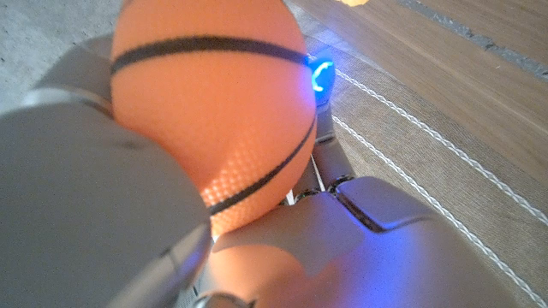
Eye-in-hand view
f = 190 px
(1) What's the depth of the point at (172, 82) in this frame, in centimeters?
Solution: Looks like 5.2 cm.
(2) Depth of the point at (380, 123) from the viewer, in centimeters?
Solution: I'd say 47.1 cm.
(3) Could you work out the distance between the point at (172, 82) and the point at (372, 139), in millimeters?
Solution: I'd say 510 mm.
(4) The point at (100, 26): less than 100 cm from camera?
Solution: Yes
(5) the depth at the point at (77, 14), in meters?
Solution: Roughly 0.591 m.
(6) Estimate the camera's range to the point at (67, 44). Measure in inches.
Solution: Somewhere near 24.4 in.
